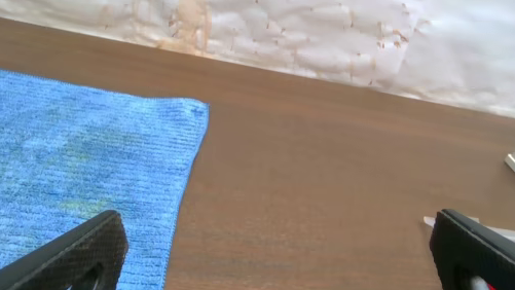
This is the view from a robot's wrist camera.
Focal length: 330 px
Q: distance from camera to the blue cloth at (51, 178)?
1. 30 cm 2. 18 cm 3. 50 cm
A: 1
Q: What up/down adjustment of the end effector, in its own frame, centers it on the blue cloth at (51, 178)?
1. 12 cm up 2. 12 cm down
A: 2
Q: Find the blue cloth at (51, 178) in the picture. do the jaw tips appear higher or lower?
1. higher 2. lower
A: 2
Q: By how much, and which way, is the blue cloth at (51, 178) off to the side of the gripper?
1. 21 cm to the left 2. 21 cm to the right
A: 1
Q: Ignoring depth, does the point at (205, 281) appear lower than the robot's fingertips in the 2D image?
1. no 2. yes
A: 2
